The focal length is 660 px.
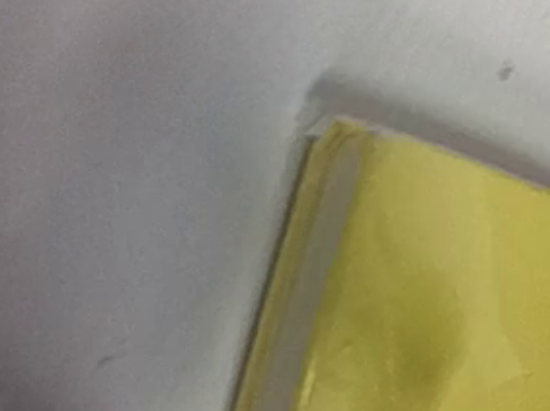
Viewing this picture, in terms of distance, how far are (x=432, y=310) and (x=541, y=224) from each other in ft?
0.115

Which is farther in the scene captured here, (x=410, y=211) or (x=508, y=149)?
(x=508, y=149)

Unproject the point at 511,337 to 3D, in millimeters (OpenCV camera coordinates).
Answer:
(49, 28, 130)

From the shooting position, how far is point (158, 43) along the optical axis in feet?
0.252

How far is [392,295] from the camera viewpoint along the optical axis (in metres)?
0.101

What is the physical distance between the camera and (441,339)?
0.113 metres

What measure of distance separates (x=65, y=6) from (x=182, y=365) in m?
0.051

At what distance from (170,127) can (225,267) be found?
22 millimetres

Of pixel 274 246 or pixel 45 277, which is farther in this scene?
pixel 274 246

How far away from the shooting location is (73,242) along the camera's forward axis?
0.253 ft

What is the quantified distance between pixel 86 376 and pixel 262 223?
0.107ft

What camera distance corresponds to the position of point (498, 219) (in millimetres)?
115

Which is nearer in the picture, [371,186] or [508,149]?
[371,186]

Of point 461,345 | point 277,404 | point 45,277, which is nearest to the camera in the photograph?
point 45,277

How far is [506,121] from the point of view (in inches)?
5.01

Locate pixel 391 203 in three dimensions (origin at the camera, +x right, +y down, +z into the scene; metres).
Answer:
(0.017, 0.000, 0.095)

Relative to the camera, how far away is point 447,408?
121mm

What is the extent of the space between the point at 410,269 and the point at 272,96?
0.116 ft

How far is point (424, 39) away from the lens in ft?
0.347

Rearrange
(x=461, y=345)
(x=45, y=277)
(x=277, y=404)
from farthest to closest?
(x=461, y=345) > (x=277, y=404) > (x=45, y=277)

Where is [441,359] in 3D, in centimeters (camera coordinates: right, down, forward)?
(3.0, 2.8, 11.5)

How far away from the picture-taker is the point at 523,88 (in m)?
0.128

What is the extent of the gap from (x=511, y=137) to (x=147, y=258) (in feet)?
0.270
